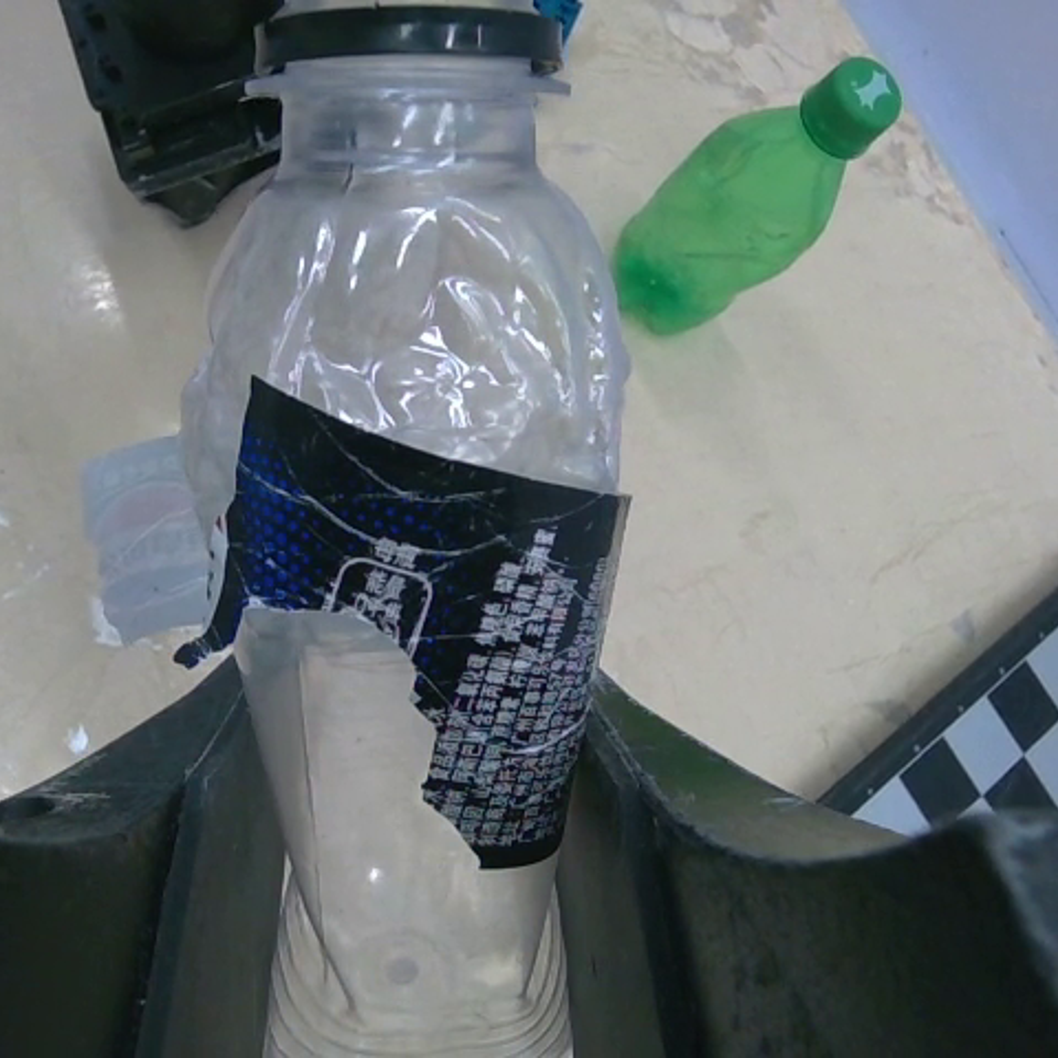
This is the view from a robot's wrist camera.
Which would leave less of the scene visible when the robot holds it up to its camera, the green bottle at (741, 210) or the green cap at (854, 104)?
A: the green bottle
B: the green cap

A

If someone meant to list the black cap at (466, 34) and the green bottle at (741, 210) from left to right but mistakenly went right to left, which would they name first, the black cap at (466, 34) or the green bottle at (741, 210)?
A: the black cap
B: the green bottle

B

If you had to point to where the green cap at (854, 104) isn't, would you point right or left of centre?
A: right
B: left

B

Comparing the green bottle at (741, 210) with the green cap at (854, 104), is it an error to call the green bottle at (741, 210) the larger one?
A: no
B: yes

A

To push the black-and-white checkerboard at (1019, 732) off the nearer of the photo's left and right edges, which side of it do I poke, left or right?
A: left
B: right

A

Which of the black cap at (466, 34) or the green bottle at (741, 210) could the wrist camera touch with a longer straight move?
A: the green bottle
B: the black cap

A

